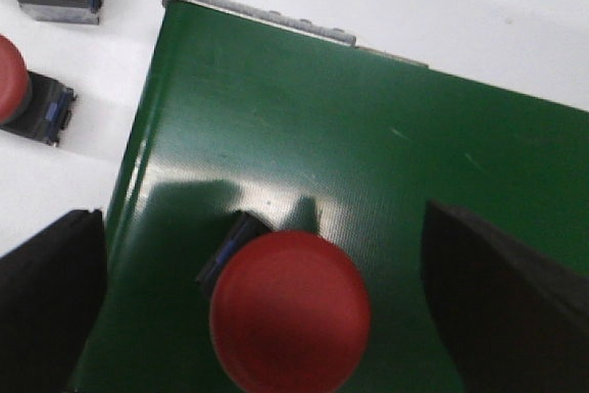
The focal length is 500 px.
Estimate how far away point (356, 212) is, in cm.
20.0
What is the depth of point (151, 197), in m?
0.192
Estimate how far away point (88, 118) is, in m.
0.261
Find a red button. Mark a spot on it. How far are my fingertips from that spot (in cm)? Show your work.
Where the fingertips would meet: at (261, 270), depth ≈ 11.6 cm
Red button: at (290, 308), depth ≈ 12.0 cm
Ahead = object depth - fingertip depth = 12.0 - 11.6 = 0.4 cm
Right of the fingertips ≈ 0.7 cm
Down from the fingertips ≈ 1.0 cm
Distance = √(ahead² + right² + down²) = √(0.4² + 0.7² + 1.0²) = 1.3 cm
